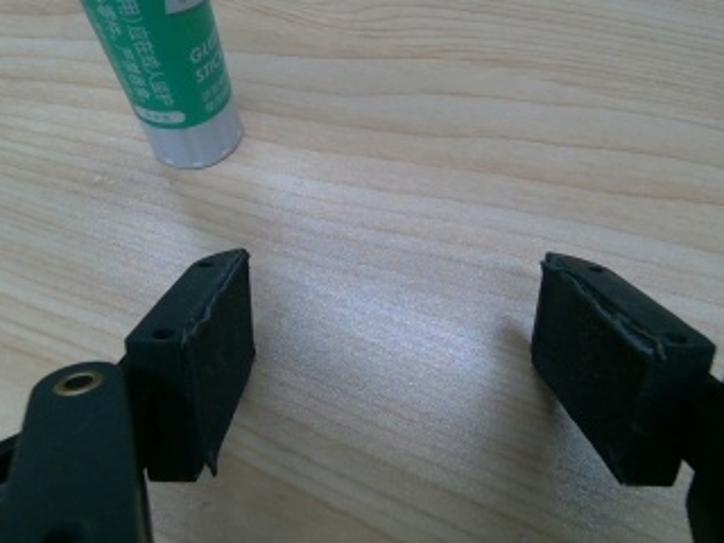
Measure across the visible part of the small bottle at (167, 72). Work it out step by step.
True span: about 2.3 cm
Endpoints: (127, 92), (220, 46)
Span in the image = sqrt((220 - 127)^2 + (92 - 46)^2) = 104 px
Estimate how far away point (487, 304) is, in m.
0.11
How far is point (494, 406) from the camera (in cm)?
10.0
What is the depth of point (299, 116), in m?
0.14
